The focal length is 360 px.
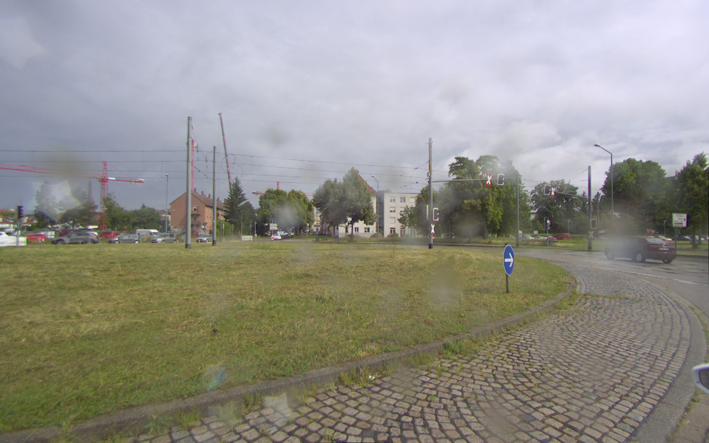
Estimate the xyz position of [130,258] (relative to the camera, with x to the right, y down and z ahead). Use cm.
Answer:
(-723, 107, 1161)

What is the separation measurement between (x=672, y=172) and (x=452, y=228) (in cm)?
3338

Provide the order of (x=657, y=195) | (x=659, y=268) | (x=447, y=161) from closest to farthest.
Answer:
(x=659, y=268) → (x=657, y=195) → (x=447, y=161)

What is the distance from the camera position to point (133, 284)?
7528 mm

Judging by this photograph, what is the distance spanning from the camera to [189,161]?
81.7 feet

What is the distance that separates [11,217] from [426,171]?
3510cm

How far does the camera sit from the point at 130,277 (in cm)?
809

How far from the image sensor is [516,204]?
6339 cm

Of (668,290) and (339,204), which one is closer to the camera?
(668,290)

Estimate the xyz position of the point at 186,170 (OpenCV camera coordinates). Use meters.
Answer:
(-11.34, -3.43, 24.16)

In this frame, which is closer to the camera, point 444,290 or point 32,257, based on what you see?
point 444,290

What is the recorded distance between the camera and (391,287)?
22.8ft

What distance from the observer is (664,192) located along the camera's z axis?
1588 inches

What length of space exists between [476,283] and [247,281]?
508cm

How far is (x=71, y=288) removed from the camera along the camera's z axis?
22.5 ft

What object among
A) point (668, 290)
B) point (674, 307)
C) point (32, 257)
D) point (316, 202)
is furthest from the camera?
point (316, 202)

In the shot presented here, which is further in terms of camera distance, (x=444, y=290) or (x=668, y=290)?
(x=668, y=290)

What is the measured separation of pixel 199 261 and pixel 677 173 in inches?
1906

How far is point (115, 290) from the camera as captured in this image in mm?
6791

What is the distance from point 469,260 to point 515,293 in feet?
24.2

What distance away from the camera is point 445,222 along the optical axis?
229 feet

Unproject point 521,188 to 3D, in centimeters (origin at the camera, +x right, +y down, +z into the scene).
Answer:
(3053, -644, 6741)

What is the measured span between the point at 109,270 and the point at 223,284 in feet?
11.3
